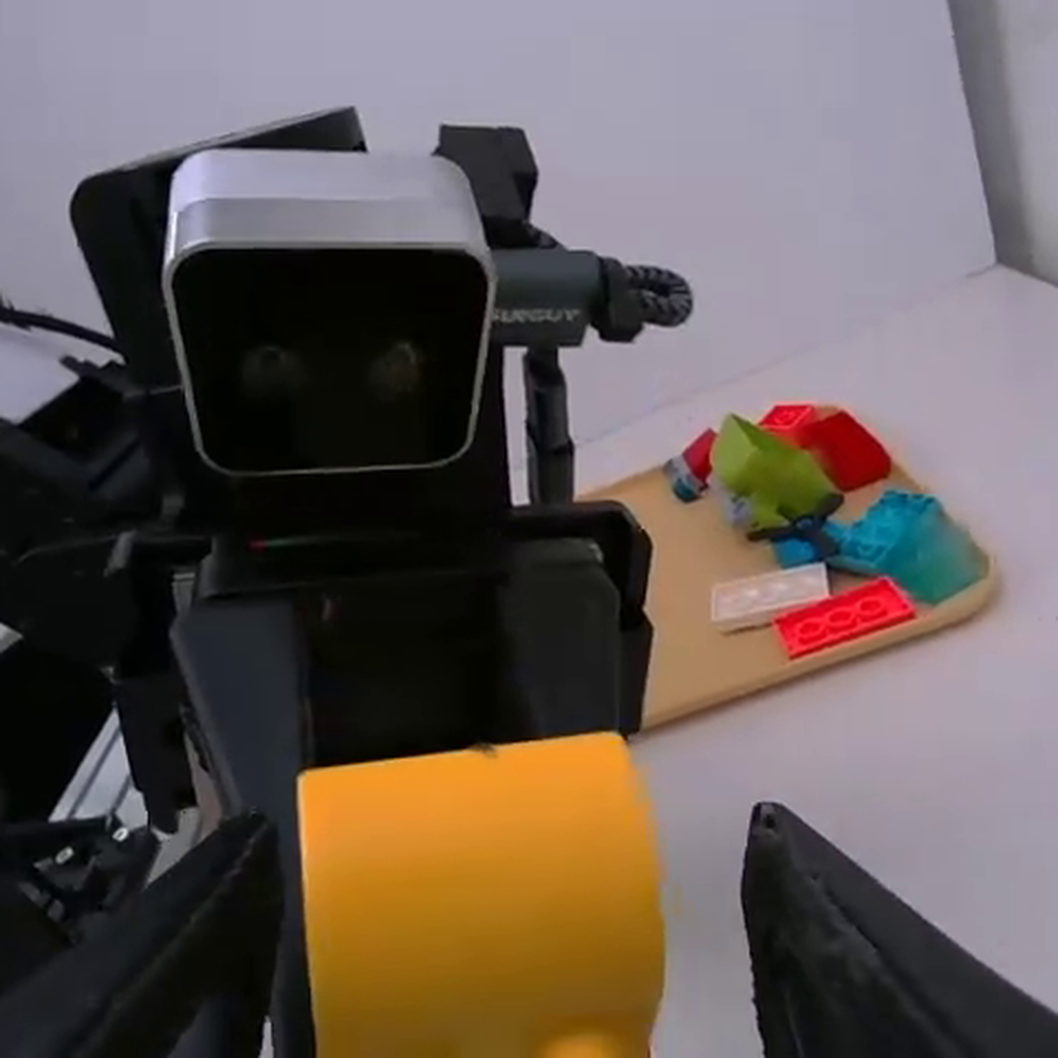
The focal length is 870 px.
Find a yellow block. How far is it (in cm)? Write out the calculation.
Location: (483, 904)
Edge pixels: (307, 919), (657, 893)
Size in pixels = √((657 − 307)² + (919 − 893)²) = 351 px
Physical size ≈ 3.1 cm
Depth = focal length × physical size / size in pixels = 870 × 3.1 / 351 = 7.7 cm
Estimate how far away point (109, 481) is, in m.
0.227
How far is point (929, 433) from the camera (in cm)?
57.0
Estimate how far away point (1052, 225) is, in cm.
65.9
